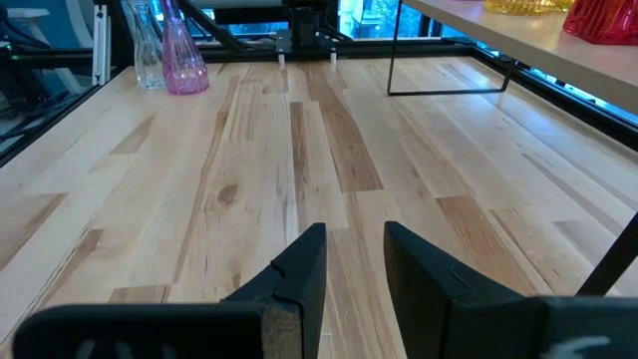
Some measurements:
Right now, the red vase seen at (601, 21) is 235 millimetres from the gripper tips.
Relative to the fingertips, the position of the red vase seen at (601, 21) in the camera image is higher.
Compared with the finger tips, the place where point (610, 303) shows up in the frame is lower.
